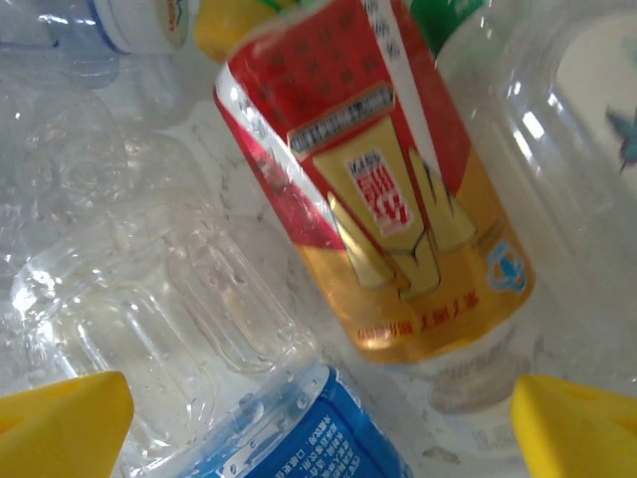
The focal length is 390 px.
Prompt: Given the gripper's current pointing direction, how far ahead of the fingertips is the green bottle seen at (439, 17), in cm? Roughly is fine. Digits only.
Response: 6

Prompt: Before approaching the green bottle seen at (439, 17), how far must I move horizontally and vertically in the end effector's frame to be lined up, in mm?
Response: right by 35 and up by 84

